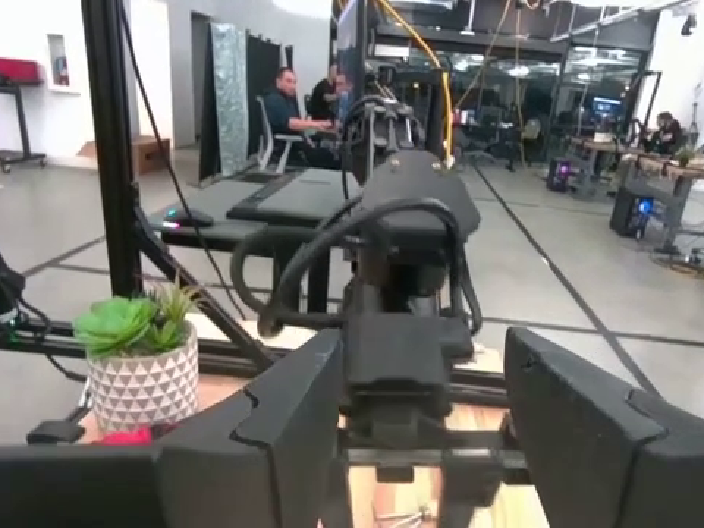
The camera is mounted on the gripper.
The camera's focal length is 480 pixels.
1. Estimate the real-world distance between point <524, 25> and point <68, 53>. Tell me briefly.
Straight-line distance, point <524, 25> to point <68, 53>: 5.17 m.
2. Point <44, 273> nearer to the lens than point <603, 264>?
Yep
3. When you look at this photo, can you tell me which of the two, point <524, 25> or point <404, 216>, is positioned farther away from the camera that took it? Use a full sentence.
Of the pair point <524, 25> and point <404, 216>, the one farther out is point <524, 25>.
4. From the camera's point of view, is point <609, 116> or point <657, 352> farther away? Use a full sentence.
Seen from the camera, of point <657, 352> and point <609, 116> the further one is point <609, 116>.
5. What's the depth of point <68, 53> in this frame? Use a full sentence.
In this image, the depth of point <68, 53> is roughly 5.20 m.
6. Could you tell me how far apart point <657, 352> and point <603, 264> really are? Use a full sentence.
The distance separating point <657, 352> and point <603, 264> is roughly 1.49 m.
